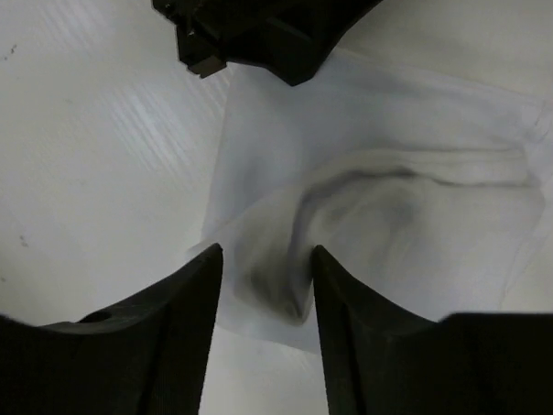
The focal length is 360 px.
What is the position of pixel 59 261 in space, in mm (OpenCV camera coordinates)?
(-148, 37, 244)

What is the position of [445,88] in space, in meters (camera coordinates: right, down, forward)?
(0.085, -0.060, 0.179)

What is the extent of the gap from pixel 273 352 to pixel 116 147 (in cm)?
17.3

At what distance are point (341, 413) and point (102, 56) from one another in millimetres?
198

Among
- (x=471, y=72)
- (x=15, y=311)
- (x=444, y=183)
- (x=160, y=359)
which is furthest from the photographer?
(x=15, y=311)

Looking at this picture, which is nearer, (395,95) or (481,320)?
(481,320)

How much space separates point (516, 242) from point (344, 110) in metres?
0.13

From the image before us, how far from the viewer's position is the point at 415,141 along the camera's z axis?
19.0 cm

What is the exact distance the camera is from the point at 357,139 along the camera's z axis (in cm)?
19.3

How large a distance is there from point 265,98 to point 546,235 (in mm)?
179

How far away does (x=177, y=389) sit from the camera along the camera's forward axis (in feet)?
0.30

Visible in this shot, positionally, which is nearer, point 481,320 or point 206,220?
point 481,320

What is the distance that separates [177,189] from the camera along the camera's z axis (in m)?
0.21

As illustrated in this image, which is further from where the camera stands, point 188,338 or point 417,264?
point 417,264

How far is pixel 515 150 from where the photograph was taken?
187mm

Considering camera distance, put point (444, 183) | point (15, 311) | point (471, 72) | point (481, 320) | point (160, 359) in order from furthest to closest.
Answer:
1. point (15, 311)
2. point (444, 183)
3. point (471, 72)
4. point (160, 359)
5. point (481, 320)

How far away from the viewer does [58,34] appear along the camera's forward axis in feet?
0.61

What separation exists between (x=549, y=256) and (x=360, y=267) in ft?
0.37

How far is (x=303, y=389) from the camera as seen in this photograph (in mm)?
271

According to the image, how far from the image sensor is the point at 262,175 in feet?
0.68

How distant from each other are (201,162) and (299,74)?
7.7 centimetres

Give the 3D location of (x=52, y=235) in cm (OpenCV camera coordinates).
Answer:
(-14.8, 1.9, 23.7)

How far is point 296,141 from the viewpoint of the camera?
197 millimetres
